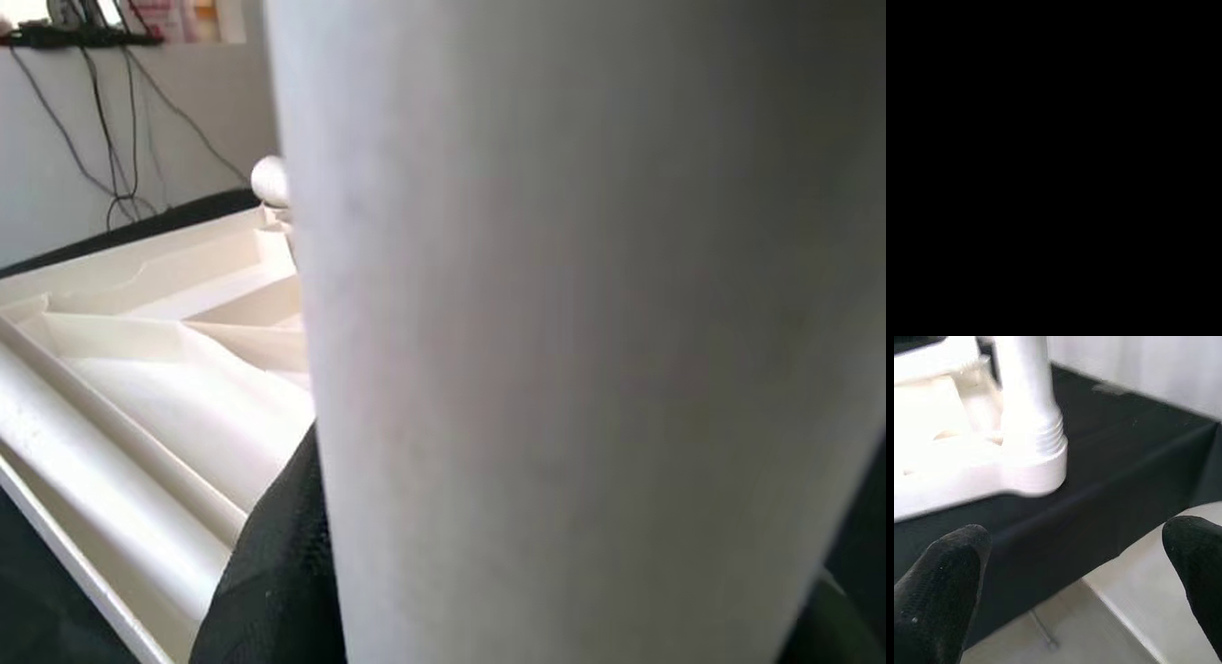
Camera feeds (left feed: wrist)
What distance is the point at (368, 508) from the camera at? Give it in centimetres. 6.2 cm
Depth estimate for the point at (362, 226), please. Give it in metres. 0.052 m
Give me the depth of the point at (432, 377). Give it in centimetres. 5.3 cm
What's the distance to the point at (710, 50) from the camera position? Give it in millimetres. 42 mm
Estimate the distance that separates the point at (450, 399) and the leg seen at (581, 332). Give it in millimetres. 14 mm
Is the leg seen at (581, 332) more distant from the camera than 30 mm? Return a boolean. true
